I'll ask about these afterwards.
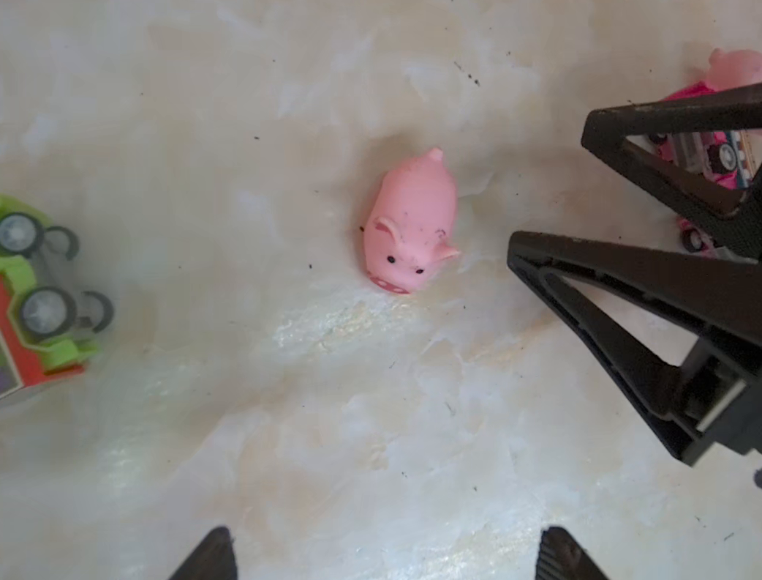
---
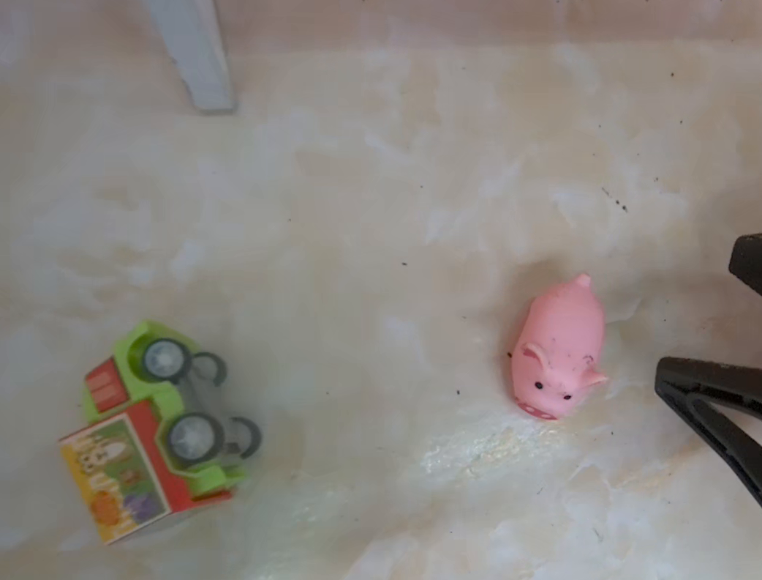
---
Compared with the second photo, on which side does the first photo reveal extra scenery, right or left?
Right.
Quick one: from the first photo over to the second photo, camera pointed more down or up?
Up.
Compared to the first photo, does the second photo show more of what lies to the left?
Yes.
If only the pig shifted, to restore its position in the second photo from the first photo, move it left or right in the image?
Right.
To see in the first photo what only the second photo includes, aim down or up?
Up.
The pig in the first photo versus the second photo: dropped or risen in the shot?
Risen.
